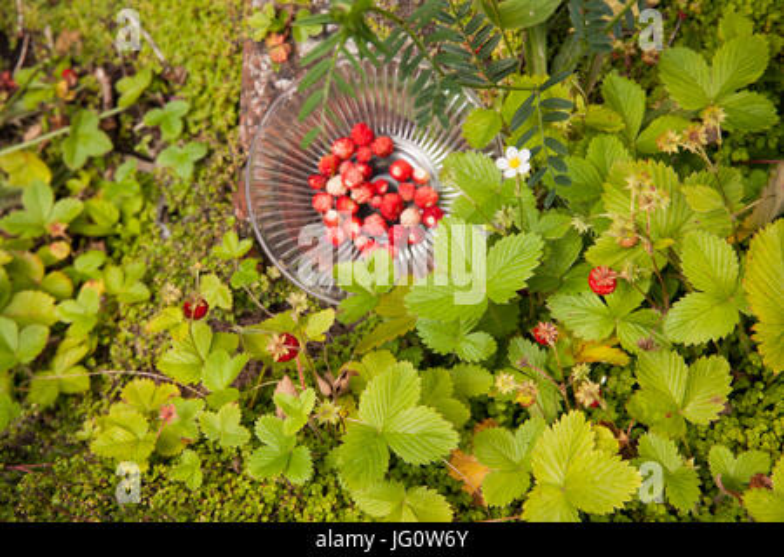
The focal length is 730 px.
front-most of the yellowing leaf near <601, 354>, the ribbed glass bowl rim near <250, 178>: the yellowing leaf
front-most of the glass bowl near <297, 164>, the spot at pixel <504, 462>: the spot at pixel <504, 462>
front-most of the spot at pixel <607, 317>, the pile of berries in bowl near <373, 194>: the spot at pixel <607, 317>
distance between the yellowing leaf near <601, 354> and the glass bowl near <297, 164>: 20 cm
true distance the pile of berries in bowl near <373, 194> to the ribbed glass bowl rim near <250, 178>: 7 cm
